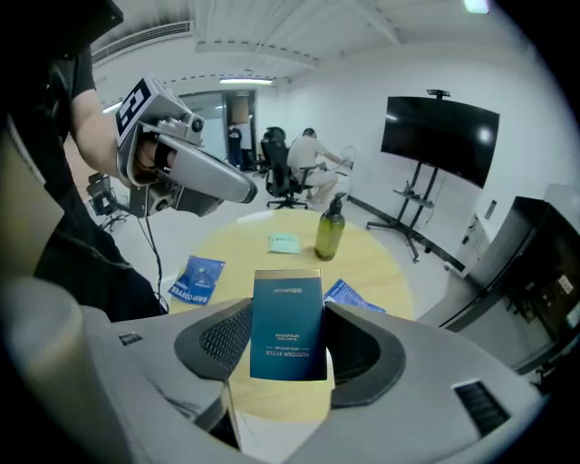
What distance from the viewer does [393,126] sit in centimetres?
157.0

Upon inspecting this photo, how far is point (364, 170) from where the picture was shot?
292.0 centimetres

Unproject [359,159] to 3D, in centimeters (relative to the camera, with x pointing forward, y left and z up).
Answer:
(294.2, -189.5, 184.9)

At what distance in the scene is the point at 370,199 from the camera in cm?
302.8

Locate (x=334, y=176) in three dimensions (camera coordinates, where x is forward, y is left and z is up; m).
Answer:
(2.805, -1.130, 1.271)

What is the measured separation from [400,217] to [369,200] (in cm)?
97.7

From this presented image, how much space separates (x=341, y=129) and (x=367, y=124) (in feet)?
2.648

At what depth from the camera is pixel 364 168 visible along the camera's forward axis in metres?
2.895

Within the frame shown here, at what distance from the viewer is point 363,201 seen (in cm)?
320.0

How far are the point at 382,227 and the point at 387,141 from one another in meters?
1.614

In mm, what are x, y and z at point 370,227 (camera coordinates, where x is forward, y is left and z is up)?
(2514, -1760, 104)

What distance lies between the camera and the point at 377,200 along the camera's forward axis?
9.406 feet

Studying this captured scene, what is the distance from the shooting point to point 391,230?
2431mm

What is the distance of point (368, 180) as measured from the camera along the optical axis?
292.3 cm

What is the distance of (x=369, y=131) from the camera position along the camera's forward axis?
96.36 inches
